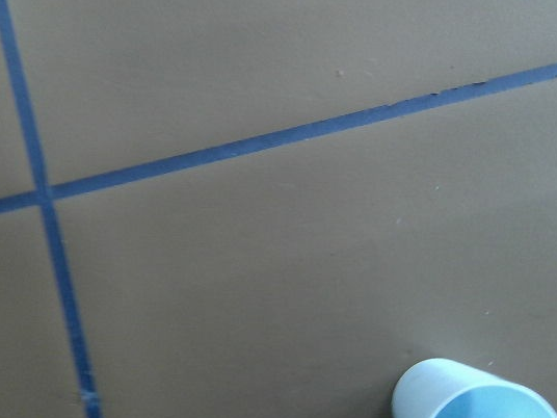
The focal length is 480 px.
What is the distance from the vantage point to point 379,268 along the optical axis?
0.331m

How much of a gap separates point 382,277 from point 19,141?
262mm

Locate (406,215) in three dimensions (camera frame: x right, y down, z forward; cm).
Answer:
(8.8, 0.5, 33.3)

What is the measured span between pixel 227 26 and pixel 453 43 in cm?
15.8

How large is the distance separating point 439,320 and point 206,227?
0.564ft

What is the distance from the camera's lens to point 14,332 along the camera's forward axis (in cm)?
32.1

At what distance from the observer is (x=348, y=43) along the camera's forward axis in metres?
0.336

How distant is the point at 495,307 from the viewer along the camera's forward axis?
0.332 meters

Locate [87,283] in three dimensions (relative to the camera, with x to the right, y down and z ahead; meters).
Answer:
(-0.128, 0.050, 0.324)

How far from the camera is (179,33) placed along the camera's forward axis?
1.091 feet

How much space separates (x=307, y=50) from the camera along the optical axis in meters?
0.335

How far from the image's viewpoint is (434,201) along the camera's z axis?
0.334 m

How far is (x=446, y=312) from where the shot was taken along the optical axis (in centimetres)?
33.1

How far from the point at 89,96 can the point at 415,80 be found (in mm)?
223

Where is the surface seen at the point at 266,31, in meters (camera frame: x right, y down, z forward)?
(-0.008, -0.122, 0.335)

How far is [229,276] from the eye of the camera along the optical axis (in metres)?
0.327

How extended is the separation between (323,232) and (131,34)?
188 mm

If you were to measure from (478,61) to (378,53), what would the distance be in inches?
2.78
